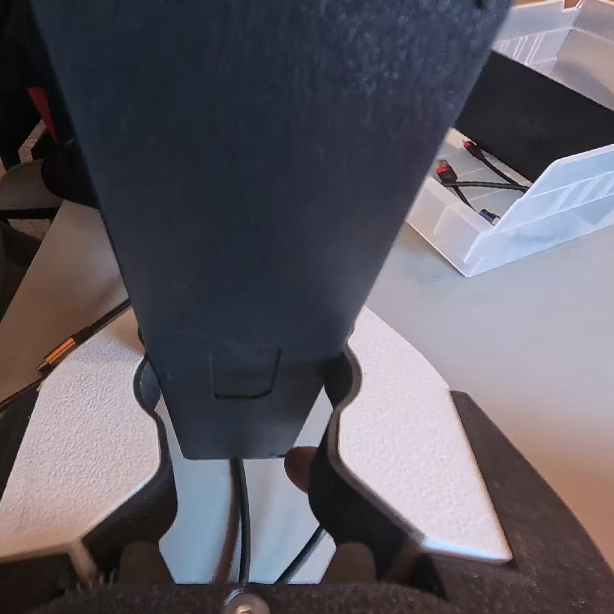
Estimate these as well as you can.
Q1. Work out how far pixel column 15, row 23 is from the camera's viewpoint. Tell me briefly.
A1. Roughly 288 mm.

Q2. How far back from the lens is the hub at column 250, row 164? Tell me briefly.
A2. Somewhere near 58 mm.

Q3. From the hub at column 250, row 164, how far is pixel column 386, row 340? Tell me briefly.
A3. It's about 67 mm.

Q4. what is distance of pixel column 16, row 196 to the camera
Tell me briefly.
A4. Approximately 421 mm.

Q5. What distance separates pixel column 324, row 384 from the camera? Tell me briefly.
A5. About 112 mm.

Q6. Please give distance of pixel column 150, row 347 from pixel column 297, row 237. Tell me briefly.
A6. Estimated: 44 mm.

